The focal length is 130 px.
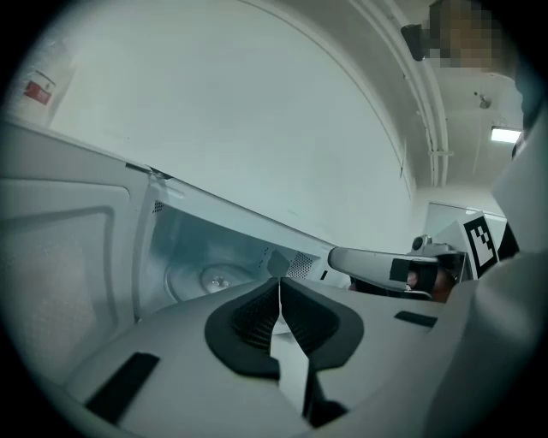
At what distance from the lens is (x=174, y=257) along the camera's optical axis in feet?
0.936

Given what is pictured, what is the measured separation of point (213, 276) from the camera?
1.018 ft

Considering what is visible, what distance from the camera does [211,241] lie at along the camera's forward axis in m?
0.385

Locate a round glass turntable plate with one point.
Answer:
(211, 278)

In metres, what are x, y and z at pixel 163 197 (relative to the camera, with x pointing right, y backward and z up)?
(-0.131, -0.123, 0.023)

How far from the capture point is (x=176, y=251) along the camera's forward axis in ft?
1.002

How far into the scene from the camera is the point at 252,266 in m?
0.403

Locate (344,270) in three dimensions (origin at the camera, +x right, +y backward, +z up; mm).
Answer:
(76, -126, -59)

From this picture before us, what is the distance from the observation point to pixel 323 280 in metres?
0.257

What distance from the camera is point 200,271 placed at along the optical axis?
30.9 cm

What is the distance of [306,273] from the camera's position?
252 mm

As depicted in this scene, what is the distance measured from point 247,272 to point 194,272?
0.161 meters
